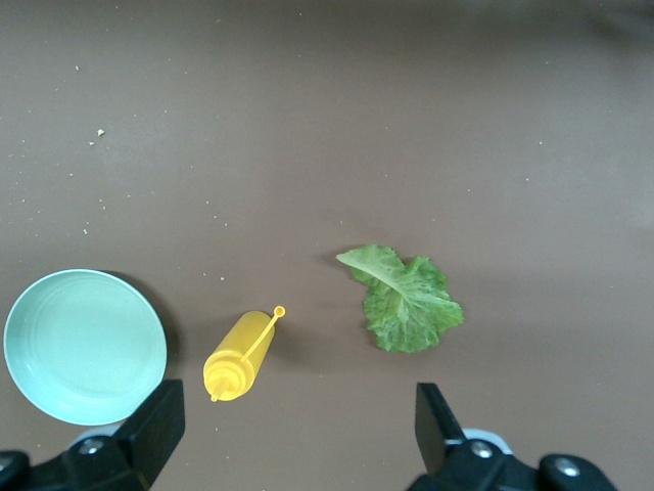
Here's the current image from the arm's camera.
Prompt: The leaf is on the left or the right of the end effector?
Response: Right

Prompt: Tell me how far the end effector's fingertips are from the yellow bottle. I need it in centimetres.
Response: About 20.9cm

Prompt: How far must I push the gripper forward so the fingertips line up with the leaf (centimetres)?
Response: About 31.0cm

